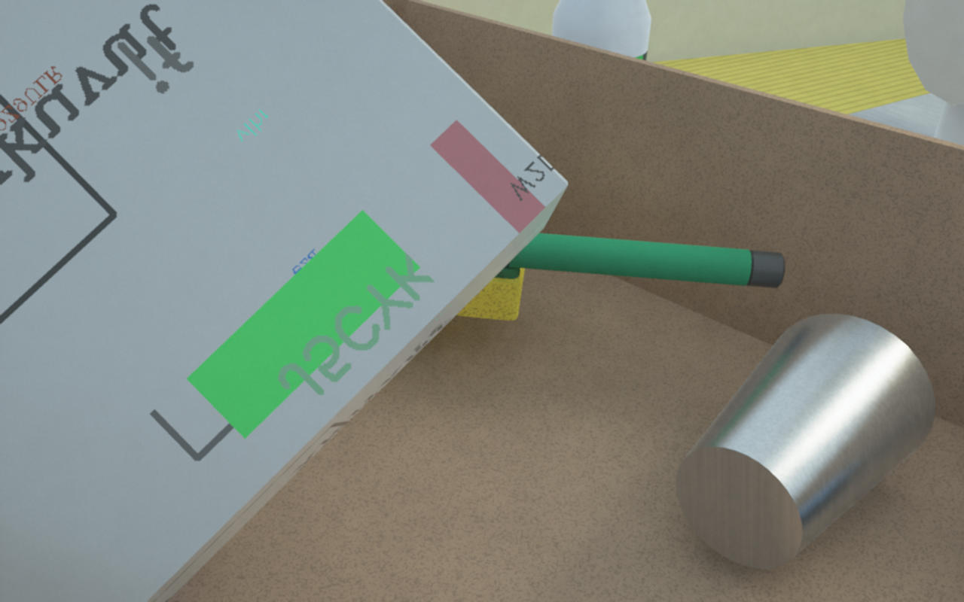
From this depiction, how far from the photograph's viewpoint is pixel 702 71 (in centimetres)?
367.1

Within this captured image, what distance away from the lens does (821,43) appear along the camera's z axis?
4.013 meters

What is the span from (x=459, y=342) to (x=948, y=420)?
21.8cm

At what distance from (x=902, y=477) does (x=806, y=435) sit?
0.309 ft

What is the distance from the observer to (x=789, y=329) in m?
0.358

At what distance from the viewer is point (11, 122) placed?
9.02 inches

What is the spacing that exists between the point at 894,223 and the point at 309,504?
26.1 cm

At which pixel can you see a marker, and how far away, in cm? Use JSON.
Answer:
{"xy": [652, 260], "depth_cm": 37.0}

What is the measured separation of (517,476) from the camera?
358 millimetres

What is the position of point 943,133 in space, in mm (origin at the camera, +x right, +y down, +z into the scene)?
(260, -94, 514)

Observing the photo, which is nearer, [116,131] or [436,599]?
[116,131]

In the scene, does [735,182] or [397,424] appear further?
[735,182]

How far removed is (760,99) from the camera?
0.395 m

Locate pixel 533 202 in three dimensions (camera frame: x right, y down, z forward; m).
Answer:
(0.013, -0.025, 0.232)

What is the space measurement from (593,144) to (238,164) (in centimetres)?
26.8

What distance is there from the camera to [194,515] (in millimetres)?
220

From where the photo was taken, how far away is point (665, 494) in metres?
0.351

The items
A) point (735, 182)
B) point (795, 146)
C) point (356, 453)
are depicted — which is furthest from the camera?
point (735, 182)
